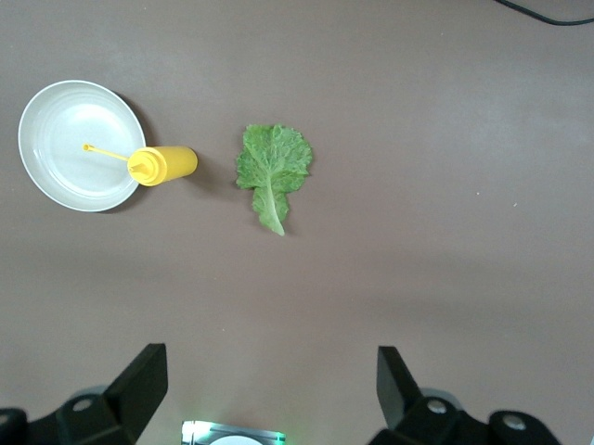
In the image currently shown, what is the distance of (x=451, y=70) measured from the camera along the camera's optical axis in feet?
1.775

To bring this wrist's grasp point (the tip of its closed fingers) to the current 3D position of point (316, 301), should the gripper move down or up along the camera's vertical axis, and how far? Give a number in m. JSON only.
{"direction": "down", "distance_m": 0.075}

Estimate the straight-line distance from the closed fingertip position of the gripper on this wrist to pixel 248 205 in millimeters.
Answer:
442

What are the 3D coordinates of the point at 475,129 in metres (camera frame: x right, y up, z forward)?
(0.276, 0.148, 0.558)

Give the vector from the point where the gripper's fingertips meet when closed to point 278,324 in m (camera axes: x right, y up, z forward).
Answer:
(-0.025, -0.118, 0.468)

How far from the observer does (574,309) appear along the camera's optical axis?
0.616 meters

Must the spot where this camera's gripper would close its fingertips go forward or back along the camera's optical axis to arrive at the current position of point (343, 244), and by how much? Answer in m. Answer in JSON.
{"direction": "forward", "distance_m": 0.436}

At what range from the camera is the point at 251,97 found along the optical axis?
1.820 ft

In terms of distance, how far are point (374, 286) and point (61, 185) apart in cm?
54.3

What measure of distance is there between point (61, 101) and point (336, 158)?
0.436 meters

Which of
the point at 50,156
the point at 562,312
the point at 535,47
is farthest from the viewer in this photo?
the point at 562,312

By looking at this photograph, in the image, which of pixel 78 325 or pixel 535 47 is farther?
pixel 78 325

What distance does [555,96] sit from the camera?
0.546 m

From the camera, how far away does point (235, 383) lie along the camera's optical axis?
657 mm

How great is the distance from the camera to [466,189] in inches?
22.73

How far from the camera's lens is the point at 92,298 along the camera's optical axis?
62.9 centimetres

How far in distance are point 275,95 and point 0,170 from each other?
0.468 meters

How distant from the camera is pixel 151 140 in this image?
571mm

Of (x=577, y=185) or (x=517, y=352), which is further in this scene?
(x=517, y=352)

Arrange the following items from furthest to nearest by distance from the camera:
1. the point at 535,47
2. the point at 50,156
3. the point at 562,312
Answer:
the point at 562,312 → the point at 50,156 → the point at 535,47

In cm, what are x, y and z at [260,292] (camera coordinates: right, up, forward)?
(-6.7, -11.8, 62.0)

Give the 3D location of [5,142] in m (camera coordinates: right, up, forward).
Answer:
(-0.476, 0.132, 0.576)

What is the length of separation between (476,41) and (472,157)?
0.171 meters

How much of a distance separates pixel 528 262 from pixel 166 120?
639mm

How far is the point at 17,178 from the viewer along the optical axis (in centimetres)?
58.7

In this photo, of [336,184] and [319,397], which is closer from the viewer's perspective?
[336,184]

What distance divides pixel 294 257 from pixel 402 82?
32.4cm
